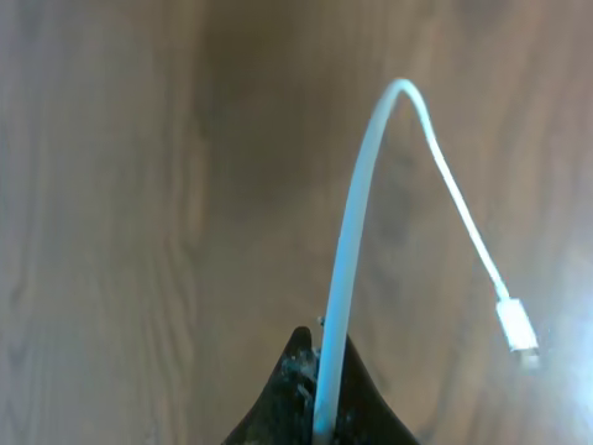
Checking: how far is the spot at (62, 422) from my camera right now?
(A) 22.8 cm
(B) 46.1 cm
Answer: (B)
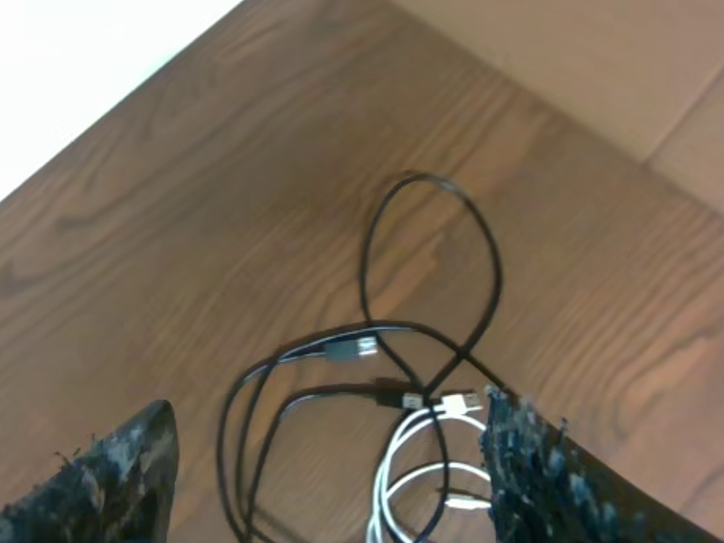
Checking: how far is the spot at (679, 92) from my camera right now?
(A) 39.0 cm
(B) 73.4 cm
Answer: (A)
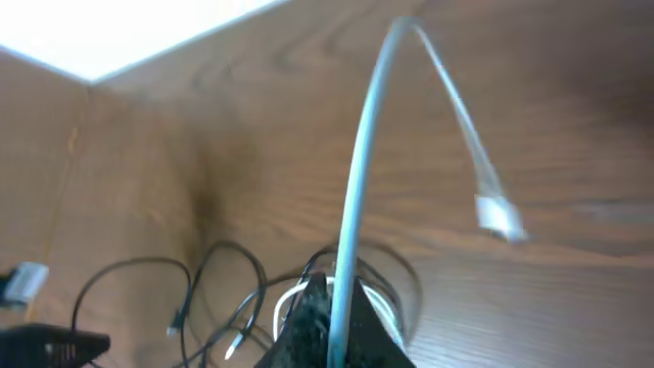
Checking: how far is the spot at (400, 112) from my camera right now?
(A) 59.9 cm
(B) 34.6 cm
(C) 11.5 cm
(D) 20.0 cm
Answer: (B)
